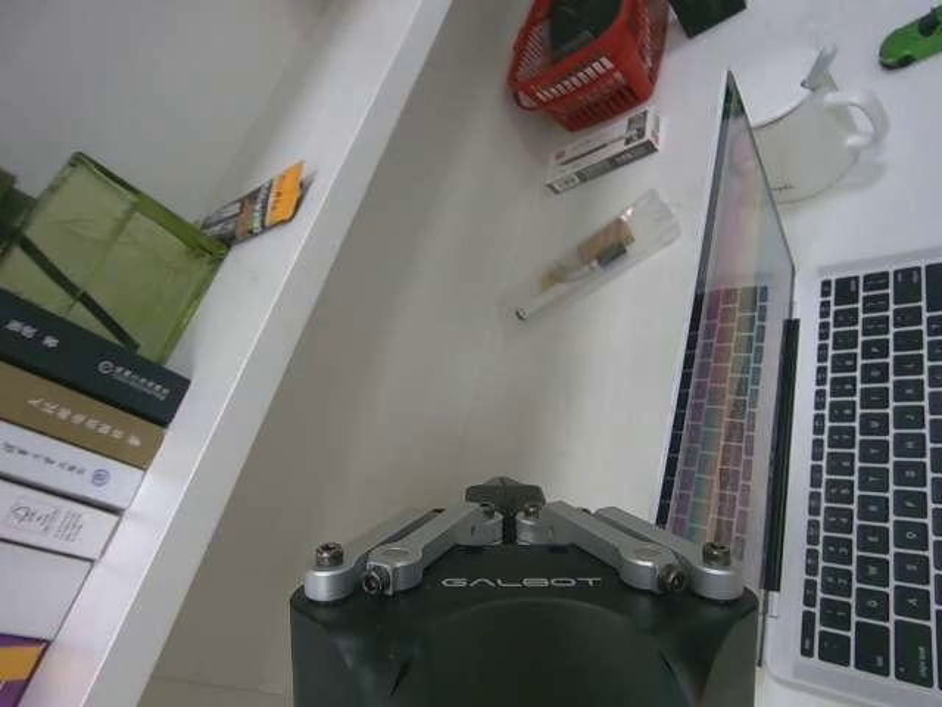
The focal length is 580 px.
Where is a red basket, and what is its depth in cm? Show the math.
Location: (604, 80)
Opposite edges: (511, 65), (658, 65)
Size in the image = 658 - 511 = 147 px
Actual size ≈ 19.0 cm
Depth = focal length * actual size / size in the image = 580 * 19.0 / 147 = 75.0 cm
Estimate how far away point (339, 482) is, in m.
0.54
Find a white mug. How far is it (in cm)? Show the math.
Location: (810, 139)
Opposite edges: (795, 50), (838, 179)
Size in the image = sqrt((838 - 795)^2 + (179 - 50)^2) = 136 px
Actual size ≈ 11.0 cm
Depth = focal length * actual size / size in the image = 580 * 11.0 / 136 = 46.9 cm
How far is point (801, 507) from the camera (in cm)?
38.4
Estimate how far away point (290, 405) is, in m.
0.51
